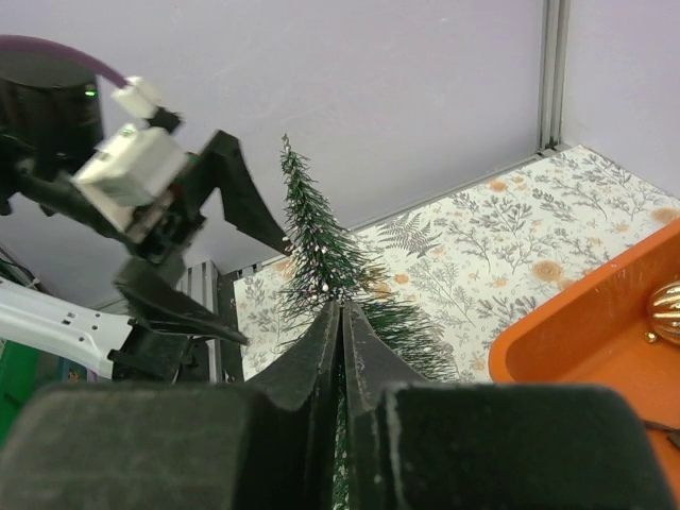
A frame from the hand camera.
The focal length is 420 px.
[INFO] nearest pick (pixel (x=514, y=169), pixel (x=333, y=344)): pixel (x=333, y=344)
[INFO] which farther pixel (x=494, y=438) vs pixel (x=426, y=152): pixel (x=426, y=152)
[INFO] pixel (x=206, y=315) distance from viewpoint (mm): 313
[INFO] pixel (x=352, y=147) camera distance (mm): 755
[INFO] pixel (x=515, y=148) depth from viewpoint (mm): 849
